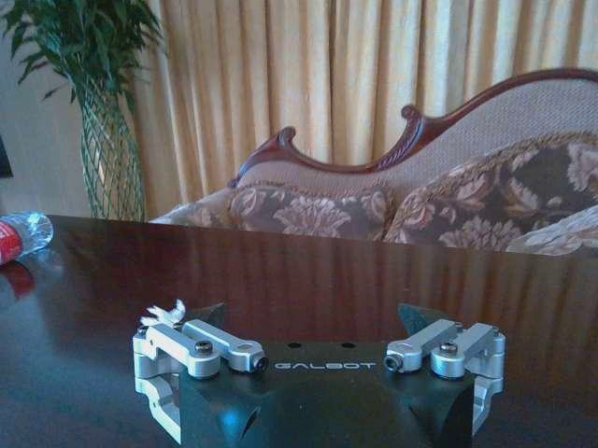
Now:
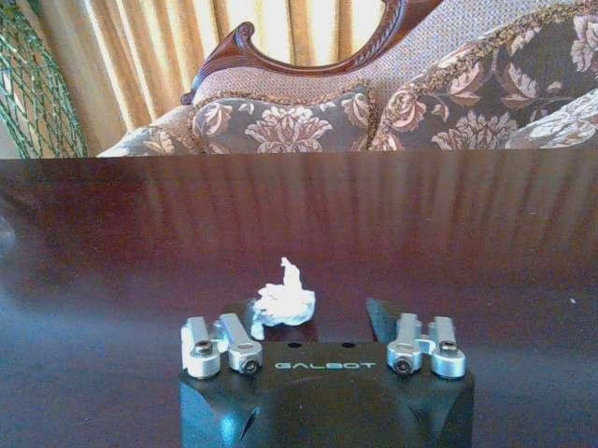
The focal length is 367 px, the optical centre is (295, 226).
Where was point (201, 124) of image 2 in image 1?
[238, 205]
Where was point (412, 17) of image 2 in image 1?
[430, 132]
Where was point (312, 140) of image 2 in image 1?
[331, 228]
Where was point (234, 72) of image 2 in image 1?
[274, 165]
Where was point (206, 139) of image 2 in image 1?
[240, 218]
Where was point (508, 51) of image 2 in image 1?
[510, 168]
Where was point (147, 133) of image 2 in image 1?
[192, 208]
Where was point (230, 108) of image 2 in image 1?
[264, 194]
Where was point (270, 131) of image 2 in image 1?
[295, 216]
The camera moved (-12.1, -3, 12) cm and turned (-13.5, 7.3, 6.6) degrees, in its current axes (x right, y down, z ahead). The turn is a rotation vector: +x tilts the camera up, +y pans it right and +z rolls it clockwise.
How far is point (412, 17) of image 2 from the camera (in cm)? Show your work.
Match in image 1: (430, 132)
Lens distortion: small
With the camera's turn undone = (430, 132) rotated by (13.5, -7.3, -6.6) degrees = (372, 24)
Disparity in x = 372 - 412 = -40 px
Pixels from centre = 372 - 295 = 77 px
Depth = (focal length × move right - pixels from centre × move ahead) / disparity = (367 × (-12.1) - 77 × 12) / (-40) = (-4440.7 - 924) / (-40) = -5364.7 / (-40) = 134.1 cm
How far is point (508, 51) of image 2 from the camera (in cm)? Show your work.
Match in image 1: (510, 168)
Lens distortion: small
With the camera's turn undone = (510, 168) rotated by (13.5, -7.3, -6.6) degrees = (451, 58)
Disparity in x = 451 - 508 = -57 px
Pixels from centre = 451 - 295 = 156 px
Depth = (focal length × move right - pixels from centre × move ahead) / disparity = (367 × (-12.1) - 156 × 12) / (-57) = (-4440.7 - 1872) / (-57) = -6312.7 / (-57) = 110.7 cm
